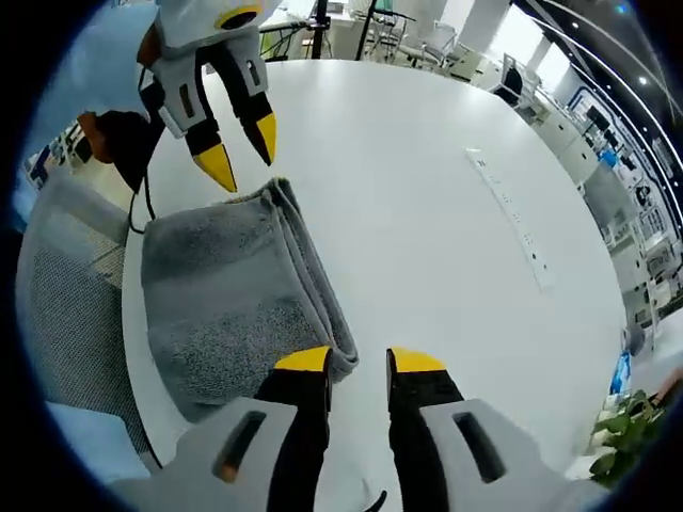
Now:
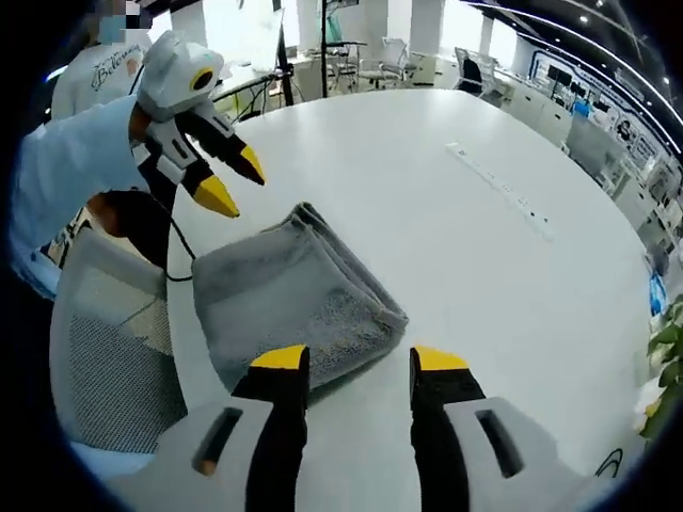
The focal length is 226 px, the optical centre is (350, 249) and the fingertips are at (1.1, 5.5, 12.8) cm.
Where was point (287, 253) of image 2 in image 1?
[245, 239]
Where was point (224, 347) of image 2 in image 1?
[162, 333]
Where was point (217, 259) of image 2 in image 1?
[173, 225]
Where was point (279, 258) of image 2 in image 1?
[235, 243]
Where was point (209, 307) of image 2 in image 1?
[154, 285]
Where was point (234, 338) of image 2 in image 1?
[172, 327]
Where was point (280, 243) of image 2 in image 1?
[241, 223]
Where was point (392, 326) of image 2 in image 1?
[336, 368]
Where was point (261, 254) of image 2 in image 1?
[219, 232]
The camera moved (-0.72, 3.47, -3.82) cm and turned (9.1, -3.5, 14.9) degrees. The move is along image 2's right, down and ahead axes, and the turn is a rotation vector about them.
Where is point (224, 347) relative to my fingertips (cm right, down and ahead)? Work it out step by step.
Same point in image 1: (162, 333)
Lens distortion: too large to triangulate
Depth ≈ 16.1 cm
Right of the camera ≈ -10.9 cm
Down from the camera ≈ 8.5 cm
Offset = (right, down, depth) − fingertips = (-10.9, 8.5, 16.1) − (1.1, 5.5, 12.8) = (-12.0, 3.0, 3.3) cm
If I closed now, would that point be between the fingertips? no
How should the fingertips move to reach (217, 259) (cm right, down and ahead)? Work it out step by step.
Same point in image 1: (173, 225)
Lens distortion: large, but it has little effect on this depth
With the camera's turn undone = (173, 225) rotated by (-9.1, 3.5, -14.9) degrees = (197, 304)
Shift in y = 304 − 259 = 45 px
Pixels from centre = 304 − 249 = 55 px
Depth = (focal length × move down − pixels from centre × move ahead) / shift = (226 × 3.47 − 55 × (-3.82)) / 45 = (784.22 − (-210.1)) / 45 = 994.32 / 45 = 22.1 cm
Right of the camera ≈ -14.8 cm
Down from the camera ≈ 1.2 cm
Offset = (right, down, depth) − fingertips = (-14.8, 1.2, 22.1) − (1.1, 5.5, 12.8) = (-15.9, -4.3, 9.3) cm
If I closed now, would that point be between the fingertips? no
